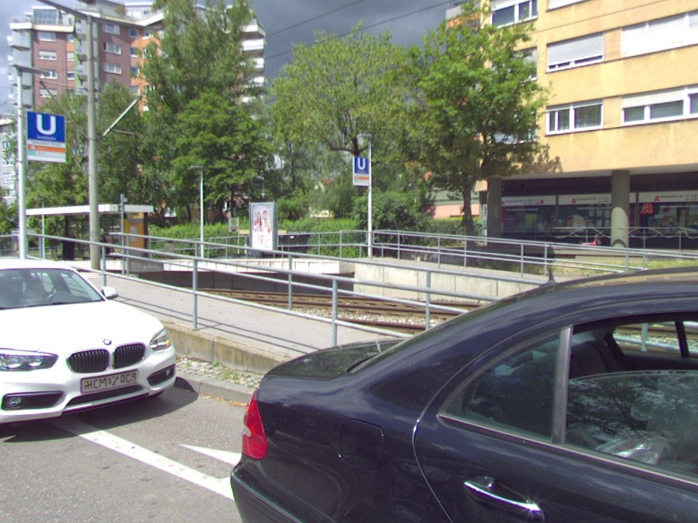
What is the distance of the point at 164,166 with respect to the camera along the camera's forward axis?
2132 inches

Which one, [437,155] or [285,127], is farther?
[285,127]

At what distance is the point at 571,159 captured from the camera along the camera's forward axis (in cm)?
2602

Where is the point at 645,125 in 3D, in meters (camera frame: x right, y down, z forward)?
(12.03, -5.40, 23.98)

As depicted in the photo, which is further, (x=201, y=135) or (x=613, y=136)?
(x=201, y=135)

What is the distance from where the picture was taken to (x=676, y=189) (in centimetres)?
2674

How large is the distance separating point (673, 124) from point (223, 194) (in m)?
34.9

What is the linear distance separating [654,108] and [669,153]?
2.01 meters

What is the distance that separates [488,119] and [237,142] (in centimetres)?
3086

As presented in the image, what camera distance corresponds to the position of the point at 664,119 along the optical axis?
23.6 metres

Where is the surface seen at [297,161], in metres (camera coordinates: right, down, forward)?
(-5.83, -10.86, 64.55)

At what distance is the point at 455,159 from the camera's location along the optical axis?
24.7 metres

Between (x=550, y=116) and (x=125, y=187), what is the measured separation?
44.8 m

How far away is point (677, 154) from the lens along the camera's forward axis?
23.2 meters

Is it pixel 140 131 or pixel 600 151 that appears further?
pixel 140 131

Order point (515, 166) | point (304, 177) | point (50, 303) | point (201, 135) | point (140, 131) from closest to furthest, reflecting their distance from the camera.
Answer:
point (50, 303) < point (515, 166) < point (201, 135) < point (140, 131) < point (304, 177)

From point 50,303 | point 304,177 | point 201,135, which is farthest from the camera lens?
point 304,177

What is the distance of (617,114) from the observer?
2464 cm

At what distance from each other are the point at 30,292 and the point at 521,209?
2817 centimetres

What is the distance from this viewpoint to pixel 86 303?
577cm

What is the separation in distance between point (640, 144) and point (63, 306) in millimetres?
24195

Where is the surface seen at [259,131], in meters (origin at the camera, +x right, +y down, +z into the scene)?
(-8.25, -11.64, 53.15)

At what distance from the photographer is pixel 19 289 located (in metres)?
6.65
